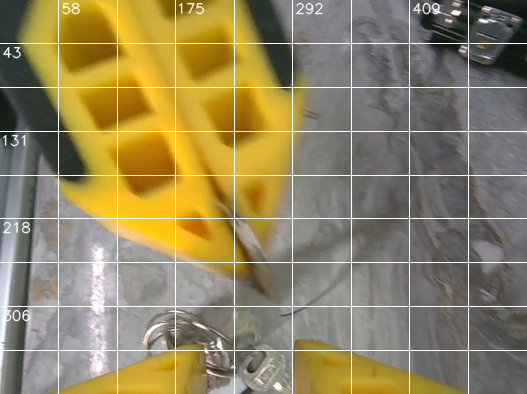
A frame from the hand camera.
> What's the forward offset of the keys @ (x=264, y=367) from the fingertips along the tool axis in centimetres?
9.6
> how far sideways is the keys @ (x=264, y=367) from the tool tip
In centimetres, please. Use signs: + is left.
-0.9
